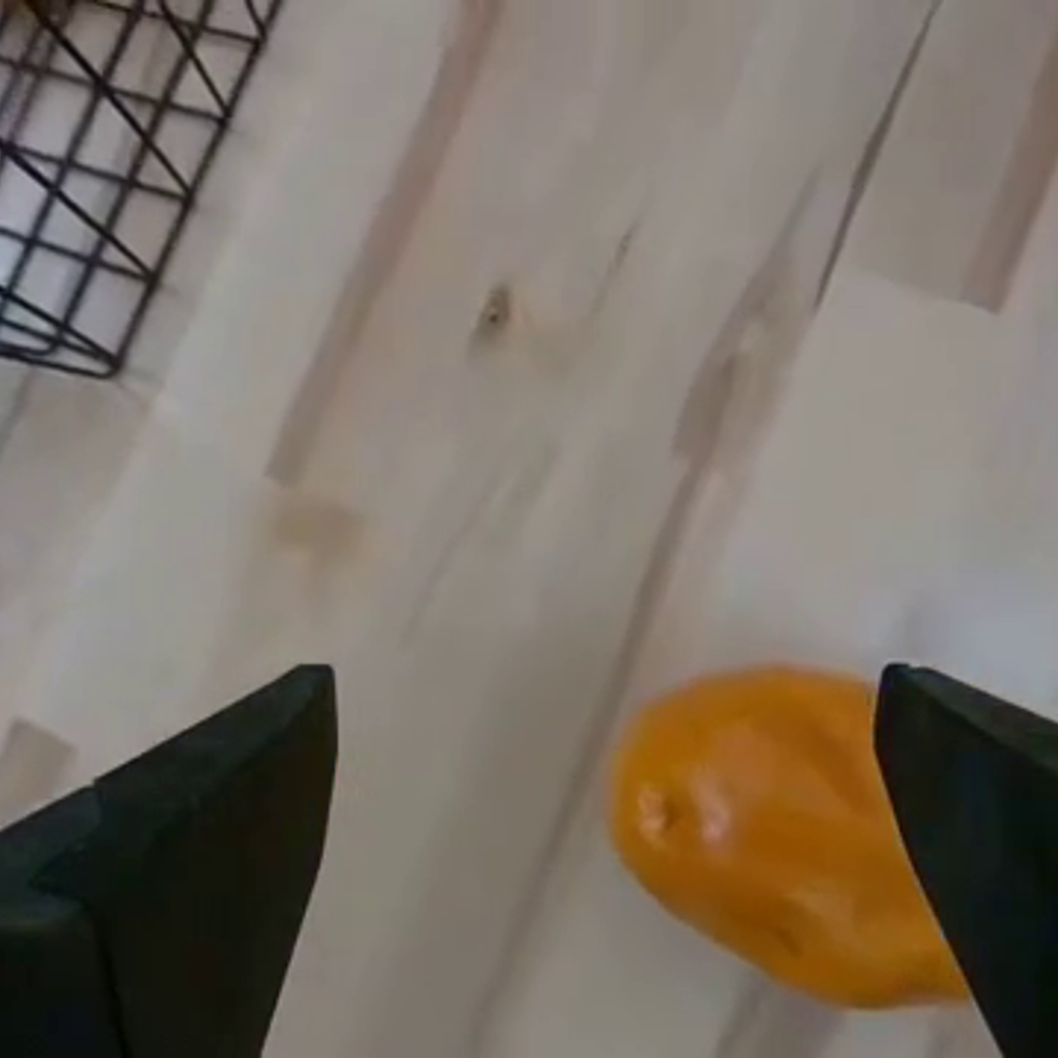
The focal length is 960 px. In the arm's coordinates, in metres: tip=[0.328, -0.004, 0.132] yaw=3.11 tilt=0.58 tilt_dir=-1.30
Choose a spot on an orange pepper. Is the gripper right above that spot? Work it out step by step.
Orange pepper: at (756, 839)
Where the gripper would land: (665, 716)
Gap right in the image ~ 0.019 m
Gap up in the image ~ -0.024 m
Image right, in the arm's axes = (cos(yaw), sin(yaw)) = (cos(3.11), sin(3.11)) = (-1.000, 0.032)
Image up, in the arm's axes = (-sin(yaw), cos(yaw)) = (-0.032, -1.000)
Move = gap right * image right + gap up * image up = 0.019 * (-1.000, 0.032) + (-0.024) * (-0.032, -1.000) = (-0.018, 0.025) m
Target = tip + move = (0.328, -0.004) + (-0.018, 0.025) = (0.310, 0.021) m
Distance to move = sqrt((-0.018)**2 + 0.025**2) = 0.031 m
Lined up (within 0.02 m)? 0.031 >= 0.02, so no
